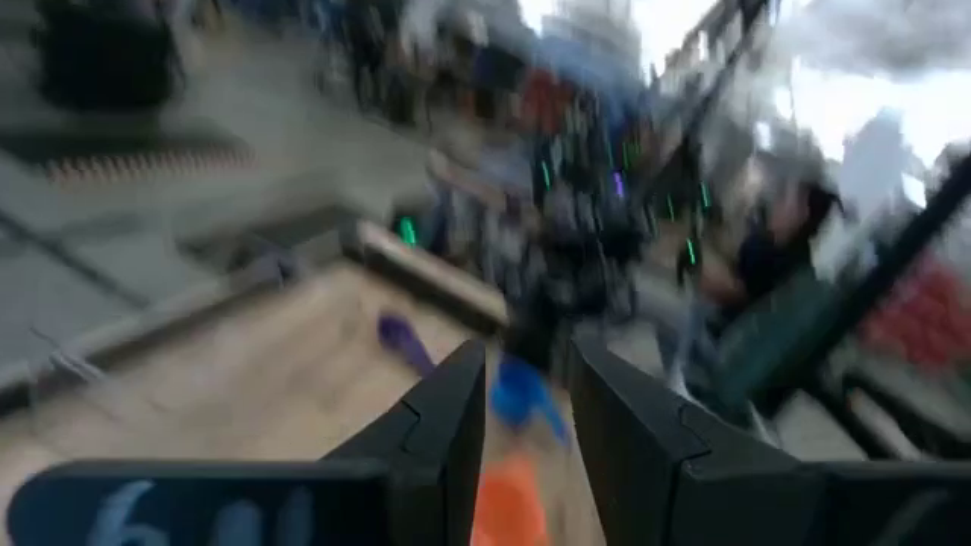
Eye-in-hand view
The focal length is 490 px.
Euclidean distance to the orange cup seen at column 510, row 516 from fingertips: 15.5 in
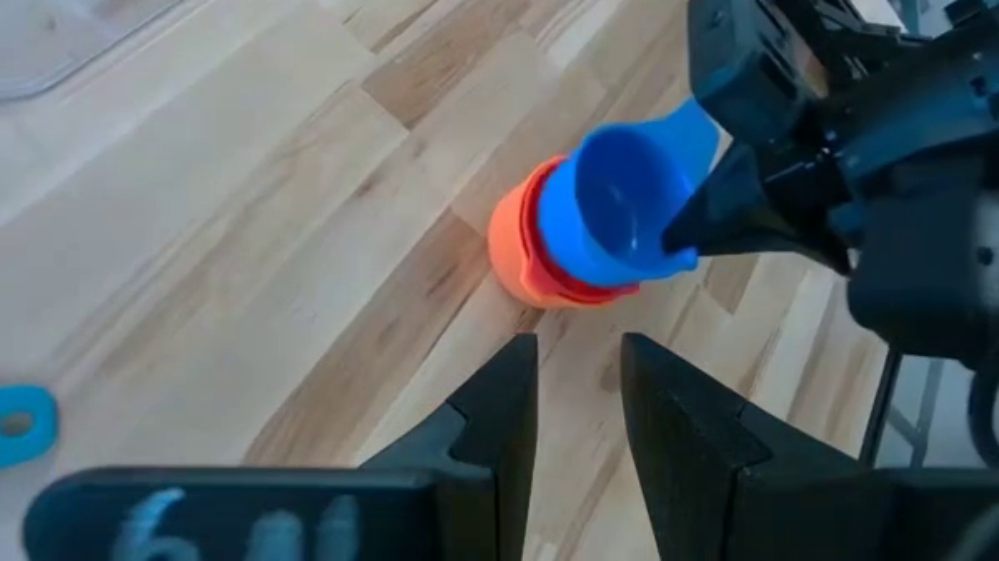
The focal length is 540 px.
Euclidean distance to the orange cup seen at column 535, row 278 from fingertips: 6.7 in
